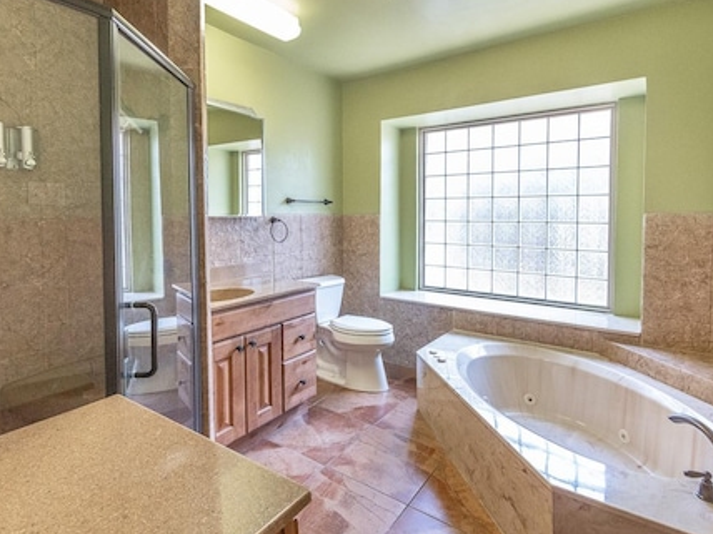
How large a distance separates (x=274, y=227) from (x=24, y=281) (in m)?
1.77

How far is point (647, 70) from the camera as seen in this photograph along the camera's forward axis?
2823 mm

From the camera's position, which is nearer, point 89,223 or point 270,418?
point 89,223

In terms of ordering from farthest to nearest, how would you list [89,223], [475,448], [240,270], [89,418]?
[240,270], [475,448], [89,223], [89,418]

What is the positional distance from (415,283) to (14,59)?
10.5ft

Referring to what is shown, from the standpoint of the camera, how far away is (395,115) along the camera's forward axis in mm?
3609

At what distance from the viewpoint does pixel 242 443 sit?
2379 mm

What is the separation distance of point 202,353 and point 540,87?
266cm

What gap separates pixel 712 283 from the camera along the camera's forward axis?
2.72 m

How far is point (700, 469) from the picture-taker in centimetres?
194

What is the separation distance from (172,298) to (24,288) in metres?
0.57

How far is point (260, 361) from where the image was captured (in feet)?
7.84

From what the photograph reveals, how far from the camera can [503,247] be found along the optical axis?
146 inches

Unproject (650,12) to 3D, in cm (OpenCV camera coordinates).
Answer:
(159, -141, 280)

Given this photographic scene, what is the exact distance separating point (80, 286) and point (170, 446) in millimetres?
1025

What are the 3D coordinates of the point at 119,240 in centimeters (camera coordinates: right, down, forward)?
(-81, -9, 140)

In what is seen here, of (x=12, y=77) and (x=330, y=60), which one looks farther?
(x=330, y=60)

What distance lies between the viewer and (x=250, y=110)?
2.88 m

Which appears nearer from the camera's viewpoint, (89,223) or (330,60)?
(89,223)

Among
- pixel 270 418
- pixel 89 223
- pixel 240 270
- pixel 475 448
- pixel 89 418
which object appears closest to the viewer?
pixel 89 418

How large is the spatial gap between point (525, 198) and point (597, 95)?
778 mm

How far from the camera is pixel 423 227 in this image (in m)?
4.03

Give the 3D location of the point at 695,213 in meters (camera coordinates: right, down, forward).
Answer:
(1.80, -0.28, 2.76)
